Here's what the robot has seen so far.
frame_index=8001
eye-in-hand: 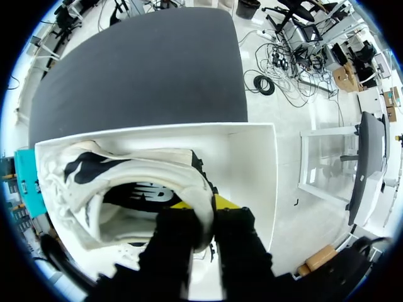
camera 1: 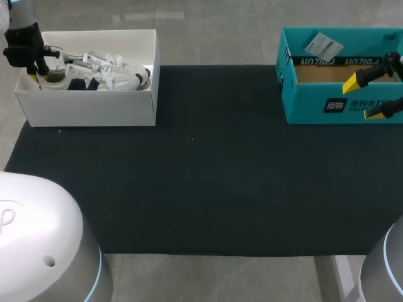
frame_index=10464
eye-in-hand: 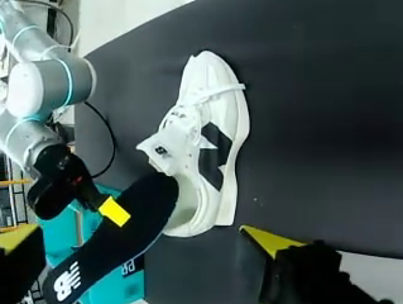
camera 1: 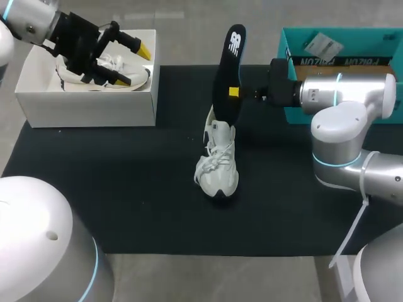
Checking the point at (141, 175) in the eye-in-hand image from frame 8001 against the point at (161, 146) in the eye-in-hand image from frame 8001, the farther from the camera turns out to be the point at (161, 146) in the eye-in-hand image from frame 8001.
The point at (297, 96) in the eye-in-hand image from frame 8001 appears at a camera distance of 1.012 meters.
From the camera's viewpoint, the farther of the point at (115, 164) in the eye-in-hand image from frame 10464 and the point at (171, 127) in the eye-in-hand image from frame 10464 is the point at (115, 164) in the eye-in-hand image from frame 10464.
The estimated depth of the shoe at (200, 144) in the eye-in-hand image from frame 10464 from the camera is 0.376 meters.
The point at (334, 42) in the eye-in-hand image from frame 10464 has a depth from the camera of 0.305 meters.
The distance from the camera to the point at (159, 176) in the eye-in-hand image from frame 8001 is 0.097 meters.
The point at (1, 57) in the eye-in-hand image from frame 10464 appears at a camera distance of 2.209 meters.
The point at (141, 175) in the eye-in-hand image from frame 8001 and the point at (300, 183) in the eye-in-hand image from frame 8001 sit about 1.413 meters from each other.
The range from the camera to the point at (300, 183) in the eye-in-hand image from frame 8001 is 1.034 meters.
